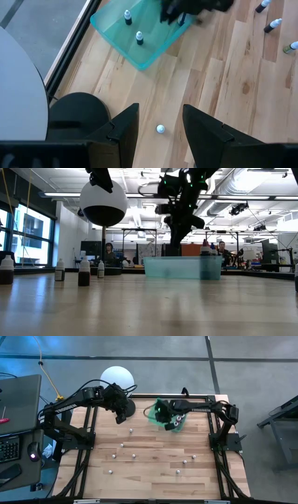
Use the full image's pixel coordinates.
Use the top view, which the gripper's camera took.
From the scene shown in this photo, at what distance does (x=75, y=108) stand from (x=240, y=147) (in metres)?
0.365

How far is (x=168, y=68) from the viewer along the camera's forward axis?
1.342 ft

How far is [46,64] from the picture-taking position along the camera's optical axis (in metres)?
1.304

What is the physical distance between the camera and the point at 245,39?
1.436 feet

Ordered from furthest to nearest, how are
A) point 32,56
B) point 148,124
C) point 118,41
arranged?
point 32,56, point 118,41, point 148,124

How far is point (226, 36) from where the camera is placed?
0.440 metres

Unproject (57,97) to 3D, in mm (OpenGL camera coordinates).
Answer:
(-236, -30, -383)

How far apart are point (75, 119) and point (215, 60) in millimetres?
387

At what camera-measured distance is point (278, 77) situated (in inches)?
15.95

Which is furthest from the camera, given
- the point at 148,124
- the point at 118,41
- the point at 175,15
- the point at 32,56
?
the point at 32,56

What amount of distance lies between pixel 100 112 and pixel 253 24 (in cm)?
50.7

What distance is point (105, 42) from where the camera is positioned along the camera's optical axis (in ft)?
1.409

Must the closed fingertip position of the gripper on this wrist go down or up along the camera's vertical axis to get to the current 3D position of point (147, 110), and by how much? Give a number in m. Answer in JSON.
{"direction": "down", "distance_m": 0.043}

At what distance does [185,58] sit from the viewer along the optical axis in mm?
418

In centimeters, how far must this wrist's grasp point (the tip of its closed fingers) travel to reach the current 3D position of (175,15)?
26.7

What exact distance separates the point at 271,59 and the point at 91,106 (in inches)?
19.69

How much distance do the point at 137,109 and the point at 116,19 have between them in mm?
426

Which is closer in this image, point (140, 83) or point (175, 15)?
point (175, 15)

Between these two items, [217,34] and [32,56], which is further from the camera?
[32,56]

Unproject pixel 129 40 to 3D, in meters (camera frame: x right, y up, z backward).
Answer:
(-0.058, 0.127, -0.431)

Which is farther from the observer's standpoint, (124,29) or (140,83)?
(124,29)

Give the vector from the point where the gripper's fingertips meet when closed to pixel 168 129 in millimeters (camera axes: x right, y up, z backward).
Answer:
(35, -88, -256)

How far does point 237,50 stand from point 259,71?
0.083 metres

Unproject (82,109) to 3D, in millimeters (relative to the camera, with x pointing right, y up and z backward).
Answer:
(-157, -57, -350)

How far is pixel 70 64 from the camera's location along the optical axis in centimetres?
40.9

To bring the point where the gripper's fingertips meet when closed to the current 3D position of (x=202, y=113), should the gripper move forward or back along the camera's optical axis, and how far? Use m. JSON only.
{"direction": "back", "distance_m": 0.021}

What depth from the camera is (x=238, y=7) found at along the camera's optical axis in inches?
18.57
